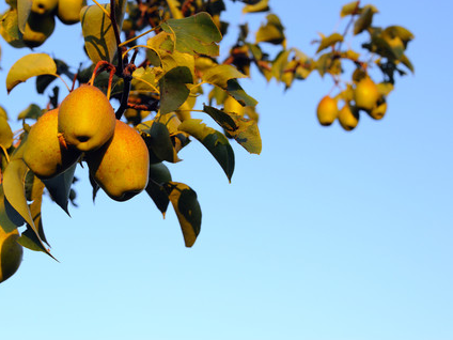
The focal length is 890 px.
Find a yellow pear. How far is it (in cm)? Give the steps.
Location: (121, 164)
Opposite edges: (116, 200), (125, 124)
Span in pixels = √((125 - 116)² + (200 - 124)²) = 77 px
Actual span ≈ 7.5 cm
Distance from the camera = focal length · actual span / span in pixels = 890 · 7.5 / 77 = 86.7 cm
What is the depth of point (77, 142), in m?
0.838
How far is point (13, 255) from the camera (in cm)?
110.7
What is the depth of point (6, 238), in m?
1.099
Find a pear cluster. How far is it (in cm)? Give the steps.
Location: (89, 144)
Opposite edges: (37, 120), (147, 171)
Span in pixels = √((147 - 37)² + (171 - 120)²) = 121 px
Actual span ≈ 11.9 cm
Distance from the camera = focal length · actual span / span in pixels = 890 · 11.9 / 121 = 87.5 cm
